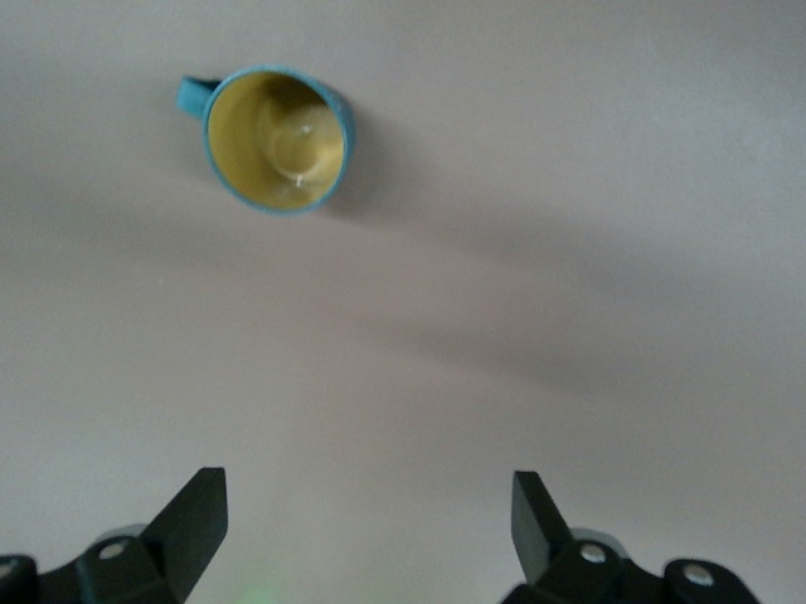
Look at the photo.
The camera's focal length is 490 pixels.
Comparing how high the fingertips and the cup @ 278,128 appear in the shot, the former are lower.
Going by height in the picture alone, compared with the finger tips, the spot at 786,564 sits lower.
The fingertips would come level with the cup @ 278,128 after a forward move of 0.219 meters.
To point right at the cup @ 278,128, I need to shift 0.082 meters to the left and 0.166 meters up.
